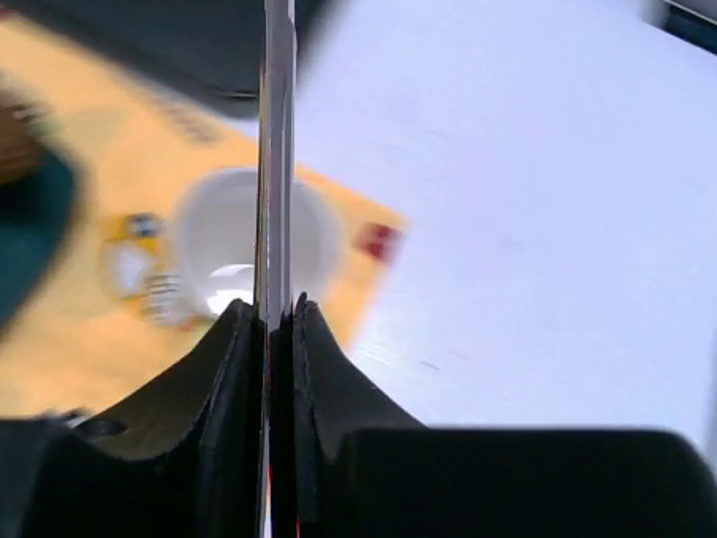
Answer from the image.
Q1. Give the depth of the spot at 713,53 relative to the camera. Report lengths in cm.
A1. 55.4

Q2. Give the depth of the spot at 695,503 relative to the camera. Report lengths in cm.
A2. 3.5

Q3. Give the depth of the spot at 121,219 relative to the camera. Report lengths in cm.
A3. 39.6

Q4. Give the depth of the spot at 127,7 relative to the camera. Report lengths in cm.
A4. 44.6

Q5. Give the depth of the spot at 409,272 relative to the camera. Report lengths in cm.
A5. 43.0

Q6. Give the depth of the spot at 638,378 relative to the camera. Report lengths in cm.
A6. 44.2

